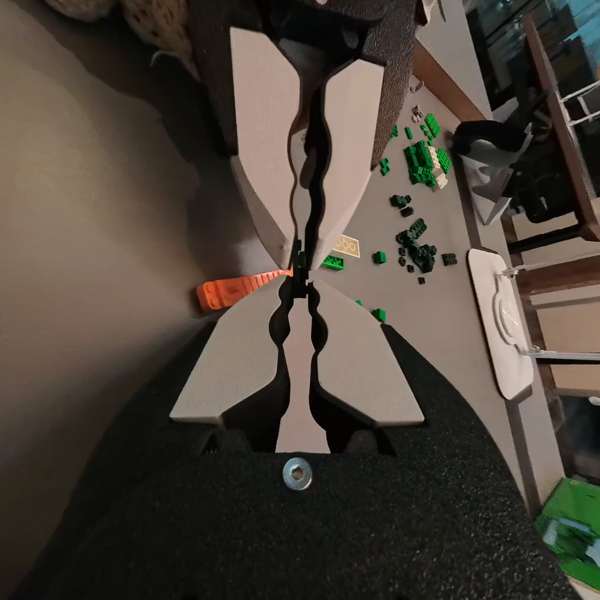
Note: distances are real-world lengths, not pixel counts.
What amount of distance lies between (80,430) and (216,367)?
0.081 m

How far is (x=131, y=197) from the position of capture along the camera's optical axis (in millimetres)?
134

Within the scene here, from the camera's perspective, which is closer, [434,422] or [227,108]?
[434,422]

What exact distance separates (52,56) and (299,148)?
0.503ft

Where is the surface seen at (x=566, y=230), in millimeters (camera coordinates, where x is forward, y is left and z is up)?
(1430, -1515, 393)

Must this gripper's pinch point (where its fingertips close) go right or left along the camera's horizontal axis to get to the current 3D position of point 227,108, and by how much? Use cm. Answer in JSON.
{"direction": "left", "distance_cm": 2.8}

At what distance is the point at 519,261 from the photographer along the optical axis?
9.753 feet

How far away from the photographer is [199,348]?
0.083 meters

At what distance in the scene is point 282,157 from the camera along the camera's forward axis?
107 millimetres

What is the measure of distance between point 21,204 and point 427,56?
1.728 feet

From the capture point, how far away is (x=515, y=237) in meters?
3.075

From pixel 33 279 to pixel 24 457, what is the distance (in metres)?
0.070

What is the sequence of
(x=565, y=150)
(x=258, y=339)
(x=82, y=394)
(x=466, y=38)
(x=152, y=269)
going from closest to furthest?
(x=258, y=339) < (x=82, y=394) < (x=152, y=269) < (x=466, y=38) < (x=565, y=150)

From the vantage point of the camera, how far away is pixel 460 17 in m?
0.554

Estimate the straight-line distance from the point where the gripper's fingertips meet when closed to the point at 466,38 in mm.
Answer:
779

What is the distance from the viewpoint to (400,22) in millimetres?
105

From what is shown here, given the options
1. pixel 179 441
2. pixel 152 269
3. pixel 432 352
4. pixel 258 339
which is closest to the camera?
pixel 179 441

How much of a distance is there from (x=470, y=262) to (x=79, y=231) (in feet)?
1.462

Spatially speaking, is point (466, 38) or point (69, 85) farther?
point (466, 38)

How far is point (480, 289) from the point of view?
379 millimetres

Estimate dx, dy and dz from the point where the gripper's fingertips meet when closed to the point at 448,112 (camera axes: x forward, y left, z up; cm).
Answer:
(32.2, -27.4, 33.6)

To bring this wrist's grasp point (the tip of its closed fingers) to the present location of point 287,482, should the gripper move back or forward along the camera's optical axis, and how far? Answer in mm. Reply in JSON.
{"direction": "back", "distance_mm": 94}

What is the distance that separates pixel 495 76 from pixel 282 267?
4.900 metres

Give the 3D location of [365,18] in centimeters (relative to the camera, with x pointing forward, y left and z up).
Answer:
(9.7, -2.5, 10.9)

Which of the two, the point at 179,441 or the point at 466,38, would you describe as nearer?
the point at 179,441

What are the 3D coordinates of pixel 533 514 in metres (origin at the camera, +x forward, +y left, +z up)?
(0.339, -0.315, -0.289)

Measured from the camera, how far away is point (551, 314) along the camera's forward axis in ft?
9.484
